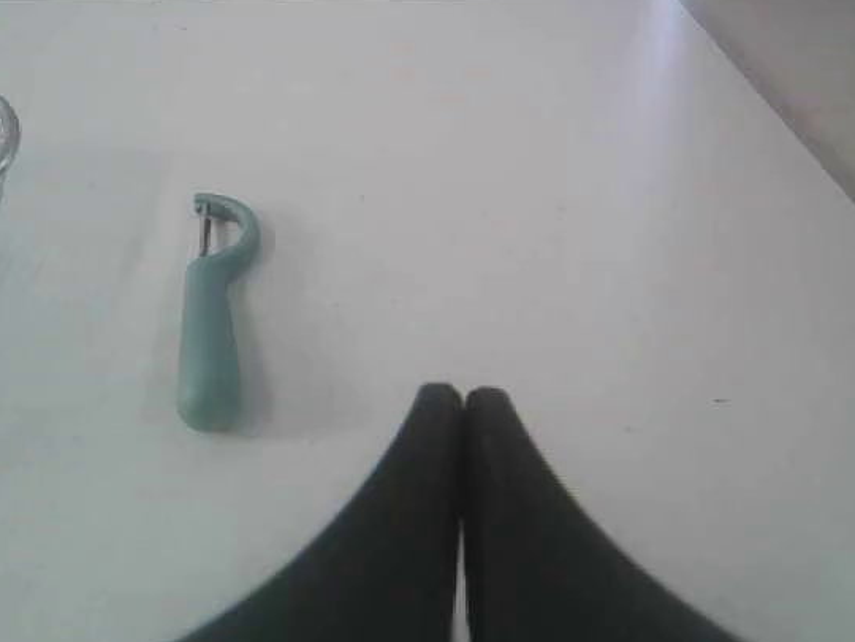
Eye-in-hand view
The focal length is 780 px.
> If the handle were removed, would the number of items to the right of the gripper, from the camera's view, go down?
no
> In the camera image, which side of the handle, left or right, is the one nearer the gripper?
right
